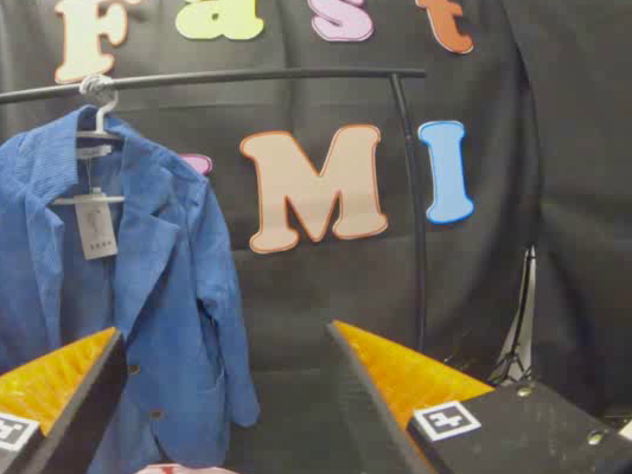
the depth at point (93,321) in millimeters? Just the number.
412
closer to camera: point (402,384) or point (492,6)?
point (402,384)
What's the distance to point (391,127) from the camera position in millimeters? Just the number.
943
Ranking point (19,420) and point (99,179) by distance from the camera, which comes out farther?
point (99,179)
camera to point (472,290) distance pls
Give it in millimeters. Just the number.
1050
Calculate the distance from point (472,290) to point (99,179). Give it in millimeters. Just the number.
1010
